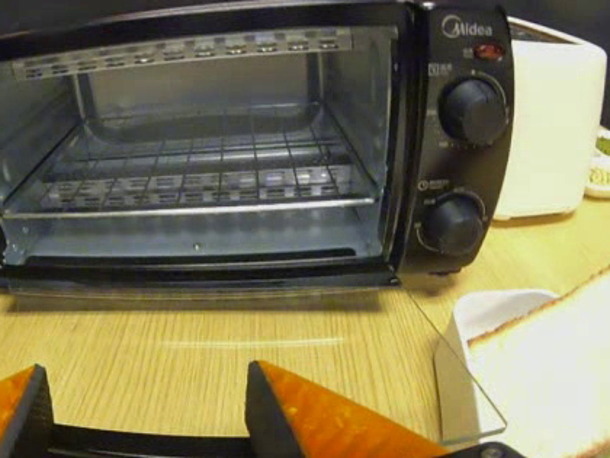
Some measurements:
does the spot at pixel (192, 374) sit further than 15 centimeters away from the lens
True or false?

true

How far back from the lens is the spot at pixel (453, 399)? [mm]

200 millimeters

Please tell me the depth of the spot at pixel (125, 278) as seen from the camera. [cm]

25.2 centimeters

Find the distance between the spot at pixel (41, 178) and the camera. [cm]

29.0 centimeters

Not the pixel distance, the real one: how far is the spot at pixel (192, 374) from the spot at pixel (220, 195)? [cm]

14.3 centimeters

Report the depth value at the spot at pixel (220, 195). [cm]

31.8 centimeters

